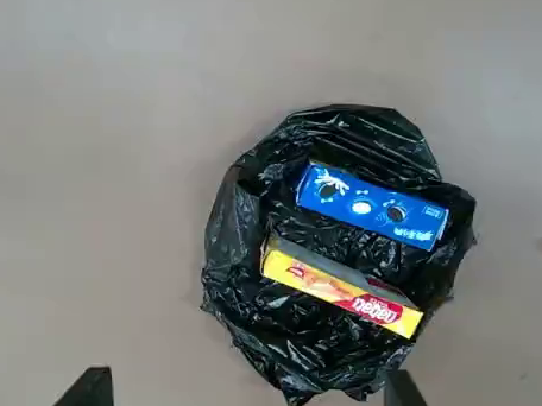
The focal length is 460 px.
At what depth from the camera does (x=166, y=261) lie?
0.611 meters

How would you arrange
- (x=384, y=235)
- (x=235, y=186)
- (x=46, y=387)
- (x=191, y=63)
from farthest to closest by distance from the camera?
1. (x=46, y=387)
2. (x=384, y=235)
3. (x=191, y=63)
4. (x=235, y=186)

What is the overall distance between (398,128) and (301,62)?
0.140 metres

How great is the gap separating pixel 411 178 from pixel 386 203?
4.7 centimetres

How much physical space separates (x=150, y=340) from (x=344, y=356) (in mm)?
268

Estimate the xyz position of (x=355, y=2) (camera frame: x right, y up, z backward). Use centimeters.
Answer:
(9.9, 23.3, -54.6)

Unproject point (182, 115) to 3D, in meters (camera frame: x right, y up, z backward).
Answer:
(-0.108, 0.106, -0.569)

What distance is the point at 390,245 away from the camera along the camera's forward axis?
605mm

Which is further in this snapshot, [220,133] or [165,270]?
[165,270]

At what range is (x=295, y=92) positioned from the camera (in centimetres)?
56.6

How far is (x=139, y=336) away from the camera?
63.4 cm

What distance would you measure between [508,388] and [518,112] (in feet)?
1.331

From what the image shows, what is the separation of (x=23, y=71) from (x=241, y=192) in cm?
30.1

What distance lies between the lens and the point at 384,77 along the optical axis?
565mm

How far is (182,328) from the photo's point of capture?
0.633 m

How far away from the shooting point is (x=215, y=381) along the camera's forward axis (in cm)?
65.3

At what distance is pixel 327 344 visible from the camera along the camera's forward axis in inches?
24.58

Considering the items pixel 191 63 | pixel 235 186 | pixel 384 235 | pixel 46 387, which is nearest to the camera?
pixel 235 186

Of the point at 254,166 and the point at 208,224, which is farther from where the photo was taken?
the point at 208,224

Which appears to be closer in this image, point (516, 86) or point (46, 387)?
point (516, 86)

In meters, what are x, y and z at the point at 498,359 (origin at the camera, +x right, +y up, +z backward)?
(0.334, -0.229, -0.658)

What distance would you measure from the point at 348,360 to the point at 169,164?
34.5 cm

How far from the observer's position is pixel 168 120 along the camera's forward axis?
1.870ft
